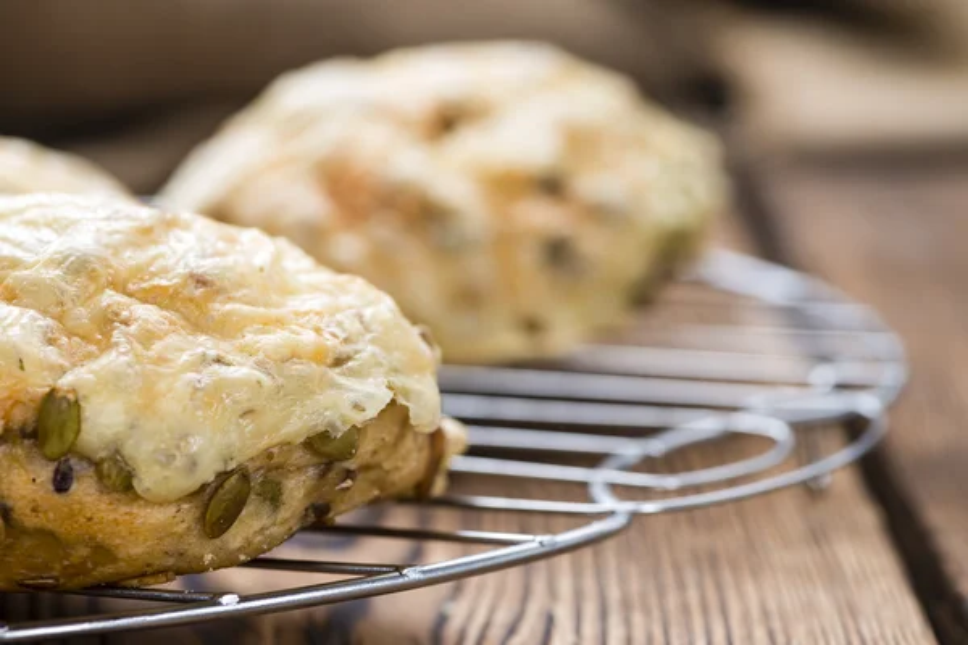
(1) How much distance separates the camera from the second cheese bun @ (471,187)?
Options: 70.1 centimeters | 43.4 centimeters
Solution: 43.4 centimeters
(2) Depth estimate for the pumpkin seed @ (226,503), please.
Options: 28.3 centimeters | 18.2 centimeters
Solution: 28.3 centimeters
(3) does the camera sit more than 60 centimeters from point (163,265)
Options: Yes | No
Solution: No
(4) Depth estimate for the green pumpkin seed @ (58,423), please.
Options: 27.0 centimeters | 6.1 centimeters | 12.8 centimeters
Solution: 27.0 centimeters
